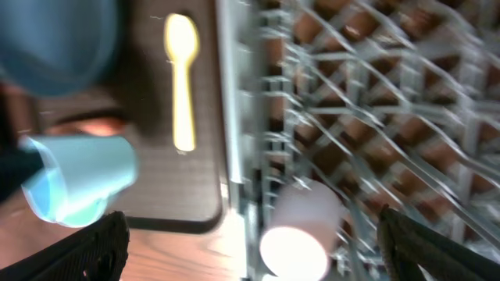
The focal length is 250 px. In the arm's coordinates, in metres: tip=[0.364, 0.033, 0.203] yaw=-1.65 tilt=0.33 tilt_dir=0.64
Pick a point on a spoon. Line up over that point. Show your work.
Spoon: pixel (181, 32)
Going straight down, the gripper lands at: (287, 139)
Gap right in the image ≈ -0.124 m
Gap up in the image ≈ 0.120 m
Image right, in the arm's axes = (cos(yaw), sin(yaw)) = (cos(-1.65), sin(-1.65)) = (-0.079, -0.997)
Image up, in the arm's axes = (-sin(yaw), cos(yaw)) = (0.997, -0.079)
Move = gap right × image right + gap up × image up = -0.124 × (-0.079, -0.997) + 0.120 × (0.997, -0.079) = (0.129, 0.114) m
Goal = tip + move = (0.364, 0.033) + (0.129, 0.114) = (0.493, 0.147) m
Length of the move = √(0.129² + 0.114²) = 0.172 m
Lined up already (within 0.02 m)? 0.172 ≥ 0.02, so no
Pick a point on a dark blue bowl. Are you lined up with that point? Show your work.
Dark blue bowl: pixel (58, 32)
Going straight down, the gripper lands at: (287, 139)
Gap right in the image ≈ -0.309 m
Gap up in the image ≈ 0.131 m
Image right, in the arm's axes = (cos(yaw), sin(yaw)) = (cos(-1.65), sin(-1.65)) = (-0.079, -0.997)
Image up, in the arm's axes = (-sin(yaw), cos(yaw)) = (0.997, -0.079)
Move = gap right × image right + gap up × image up = -0.309 × (-0.079, -0.997) + 0.131 × (0.997, -0.079) = (0.155, 0.298) m
Goal = tip + move = (0.364, 0.033) + (0.155, 0.298) = (0.519, 0.331) m
Length of the move = √(0.155² + 0.298²) = 0.336 m
Lined up (within 0.02 m)? 0.336 ≥ 0.02, so no
